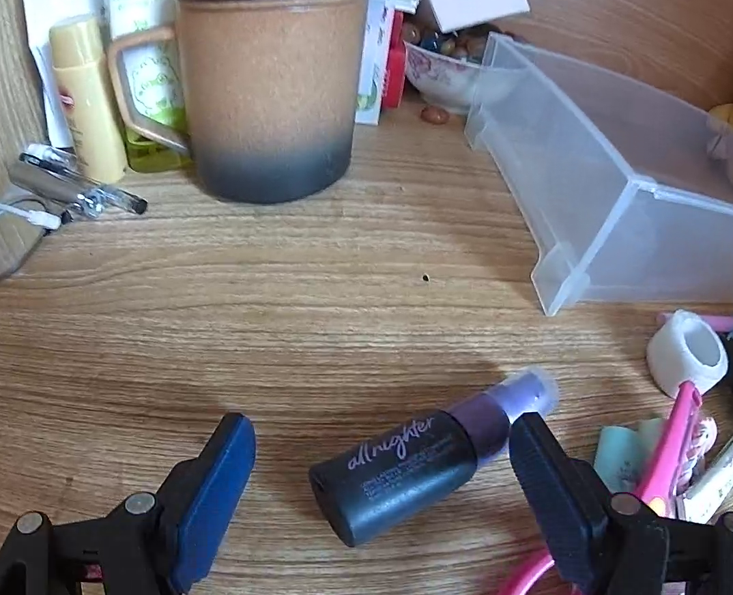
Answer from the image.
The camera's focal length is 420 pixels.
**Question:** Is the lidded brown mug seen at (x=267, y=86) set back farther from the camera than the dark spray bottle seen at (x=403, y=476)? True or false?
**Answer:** True

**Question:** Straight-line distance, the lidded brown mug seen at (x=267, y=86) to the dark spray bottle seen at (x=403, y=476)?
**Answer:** The distance of the lidded brown mug seen at (x=267, y=86) from the dark spray bottle seen at (x=403, y=476) is about 5.9 in.

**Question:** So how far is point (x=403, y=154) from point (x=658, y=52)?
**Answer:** The actual distance between point (x=403, y=154) and point (x=658, y=52) is close to 13.0 in.

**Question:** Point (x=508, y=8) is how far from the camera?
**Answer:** The estimated depth of point (x=508, y=8) from the camera is 9.1 in.

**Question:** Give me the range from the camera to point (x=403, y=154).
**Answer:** From the lens, point (x=403, y=154) is about 9.8 in away.

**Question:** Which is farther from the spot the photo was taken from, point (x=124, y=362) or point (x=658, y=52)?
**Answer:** Between point (x=124, y=362) and point (x=658, y=52), the object deeper in the scene is point (x=658, y=52).

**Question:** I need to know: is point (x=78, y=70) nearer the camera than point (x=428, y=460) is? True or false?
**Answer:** False

